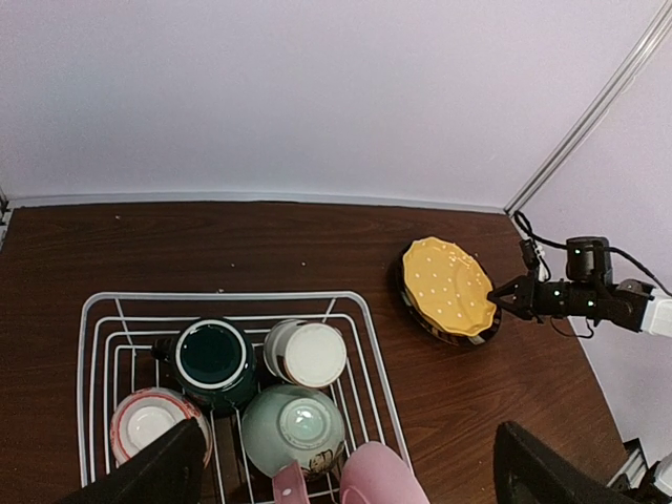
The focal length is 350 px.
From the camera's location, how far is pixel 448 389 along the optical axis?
0.504 meters

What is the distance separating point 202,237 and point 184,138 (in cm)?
15.8

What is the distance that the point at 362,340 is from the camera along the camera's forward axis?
506mm

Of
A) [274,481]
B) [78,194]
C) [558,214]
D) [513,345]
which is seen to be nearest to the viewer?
[274,481]

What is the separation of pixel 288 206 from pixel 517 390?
52.2 cm

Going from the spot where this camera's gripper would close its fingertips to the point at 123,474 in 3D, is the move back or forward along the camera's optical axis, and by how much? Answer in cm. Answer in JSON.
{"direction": "back", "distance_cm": 3.4}

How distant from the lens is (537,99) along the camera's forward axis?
60.7 centimetres

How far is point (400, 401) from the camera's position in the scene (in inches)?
18.37

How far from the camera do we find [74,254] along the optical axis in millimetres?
412

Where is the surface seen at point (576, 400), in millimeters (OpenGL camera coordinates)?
(475, -283, -580)

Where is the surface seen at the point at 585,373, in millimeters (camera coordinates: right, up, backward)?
(533, -246, -635)

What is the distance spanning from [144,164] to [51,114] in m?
0.174

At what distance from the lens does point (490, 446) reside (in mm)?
463

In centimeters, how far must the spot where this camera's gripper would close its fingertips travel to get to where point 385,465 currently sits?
19.5

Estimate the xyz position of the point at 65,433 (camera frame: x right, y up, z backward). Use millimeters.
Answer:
(-321, -196, -285)

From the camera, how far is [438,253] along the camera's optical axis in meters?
0.632

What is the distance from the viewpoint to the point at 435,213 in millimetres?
757

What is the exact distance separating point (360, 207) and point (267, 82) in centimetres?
30.6

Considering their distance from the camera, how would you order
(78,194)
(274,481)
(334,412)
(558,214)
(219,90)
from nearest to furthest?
1. (274,481)
2. (334,412)
3. (219,90)
4. (78,194)
5. (558,214)

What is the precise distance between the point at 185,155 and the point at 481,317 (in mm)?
560

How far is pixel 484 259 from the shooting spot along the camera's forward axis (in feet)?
2.371

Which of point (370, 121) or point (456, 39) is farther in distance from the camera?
point (370, 121)

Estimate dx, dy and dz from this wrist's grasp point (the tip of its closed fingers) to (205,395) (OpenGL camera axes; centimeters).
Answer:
(-13.0, -7.0, -20.1)

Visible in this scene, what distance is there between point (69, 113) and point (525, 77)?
2.541 feet

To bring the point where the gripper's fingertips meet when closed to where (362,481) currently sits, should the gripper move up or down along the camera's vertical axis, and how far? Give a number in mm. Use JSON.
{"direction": "down", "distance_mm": 132}

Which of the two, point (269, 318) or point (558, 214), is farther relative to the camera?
point (558, 214)

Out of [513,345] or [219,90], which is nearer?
[219,90]
